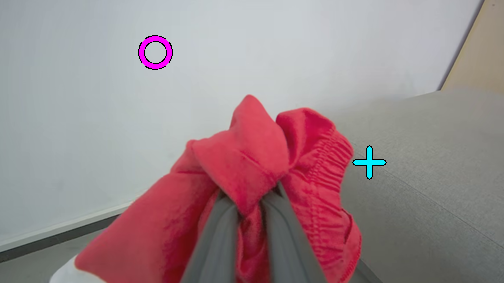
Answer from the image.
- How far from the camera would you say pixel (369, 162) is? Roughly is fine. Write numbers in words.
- Four hundred sixty-four millimetres
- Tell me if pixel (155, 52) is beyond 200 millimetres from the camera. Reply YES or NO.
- YES
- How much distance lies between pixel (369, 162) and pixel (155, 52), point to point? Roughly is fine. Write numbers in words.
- Five hundred thirty-nine millimetres
